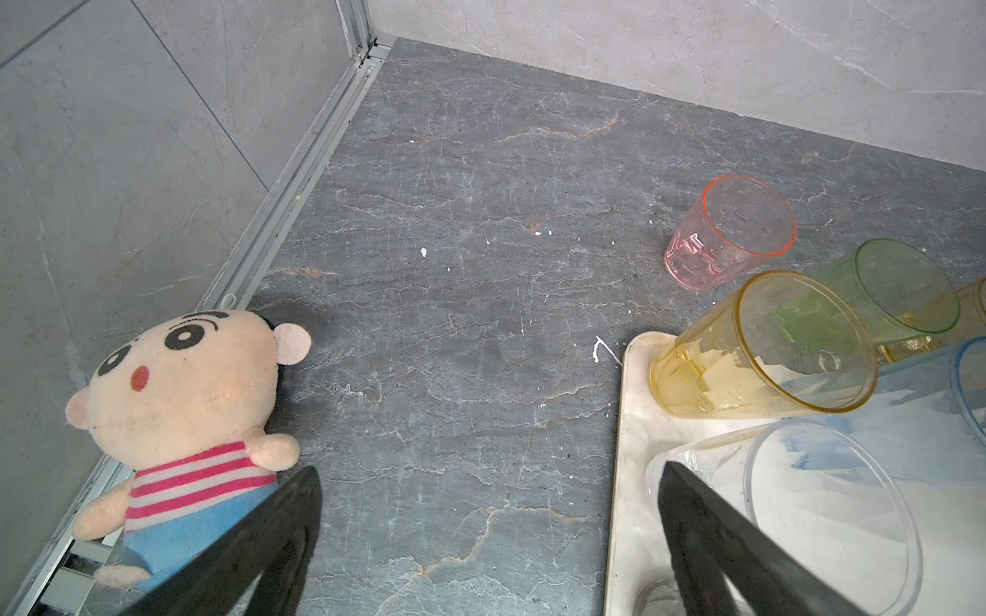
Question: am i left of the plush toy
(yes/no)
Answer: No

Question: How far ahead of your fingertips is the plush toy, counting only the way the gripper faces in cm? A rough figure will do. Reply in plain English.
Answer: Approximately 10 cm.

